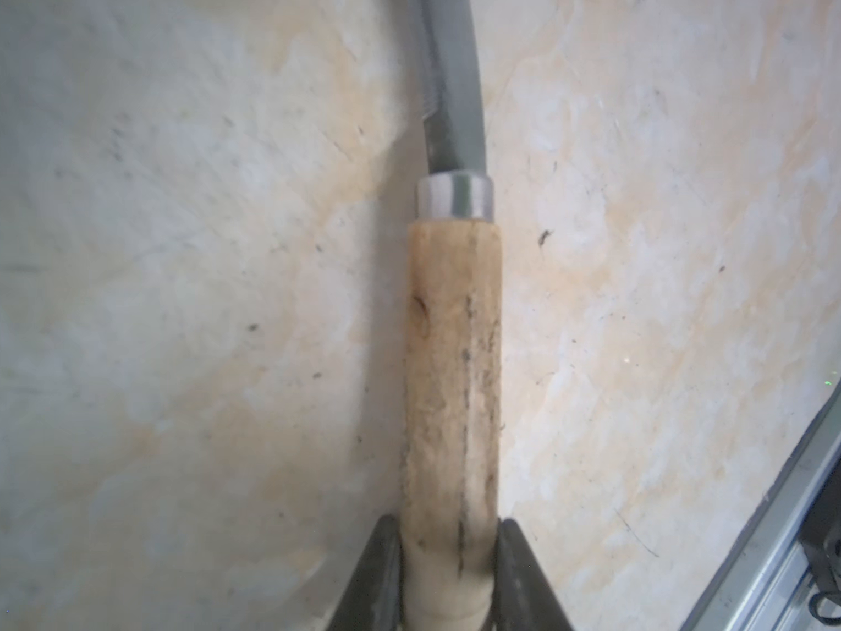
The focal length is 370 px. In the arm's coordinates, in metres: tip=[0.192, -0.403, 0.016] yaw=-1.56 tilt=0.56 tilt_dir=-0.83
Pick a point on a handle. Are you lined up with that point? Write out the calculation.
Handle: pixel (443, 510)
Going straight down, the gripper lands at: (436, 528)
Gap right in the image ≈ -0.008 m
Gap up in the image ≈ 0.017 m
Image right, in the arm's axes = (cos(yaw), sin(yaw)) = (cos(-1.56), sin(-1.56)) = (0.011, -1.000)
Image up, in the arm's axes = (-sin(yaw), cos(yaw)) = (1.000, 0.011)
Move = gap right × image right + gap up × image up = -0.008 × (0.011, -1.000) + 0.017 × (1.000, 0.011) = (0.017, 0.008) m
Target = tip + move = (0.192, -0.403) + (0.017, 0.008) = (0.209, -0.395) m
Distance to move = √(0.017² + 0.008²) = 0.019 m
Lined up (within 0.02 m)? 0.019 < 0.02, so yes
